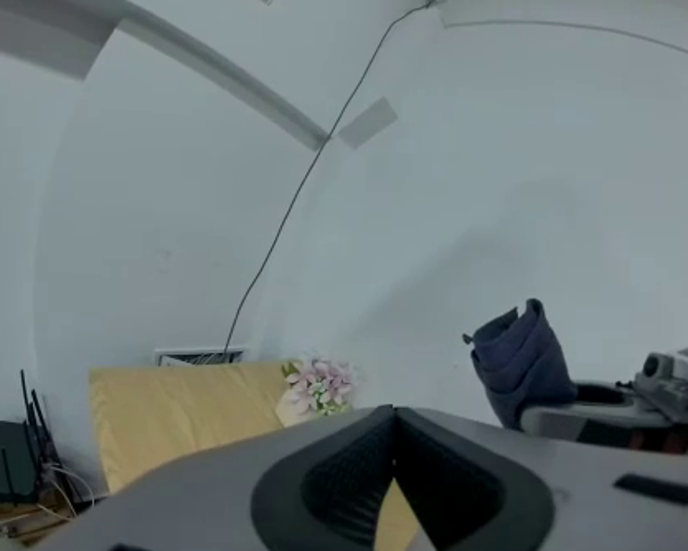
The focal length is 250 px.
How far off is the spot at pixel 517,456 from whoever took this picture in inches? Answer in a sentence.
The depth at the spot at pixel 517,456 is 2 inches.
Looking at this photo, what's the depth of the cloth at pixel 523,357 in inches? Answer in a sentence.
Judging by eye, the cloth at pixel 523,357 is 5 inches from the camera.
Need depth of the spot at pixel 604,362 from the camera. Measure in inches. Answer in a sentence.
The spot at pixel 604,362 has a depth from the camera of 13 inches.
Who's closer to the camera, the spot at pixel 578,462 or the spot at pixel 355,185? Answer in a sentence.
Of the two, the spot at pixel 578,462 and the spot at pixel 355,185, the one nearest the camera is the spot at pixel 578,462.
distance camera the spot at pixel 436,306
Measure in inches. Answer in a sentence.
The camera is separated from the spot at pixel 436,306 by 23 inches.
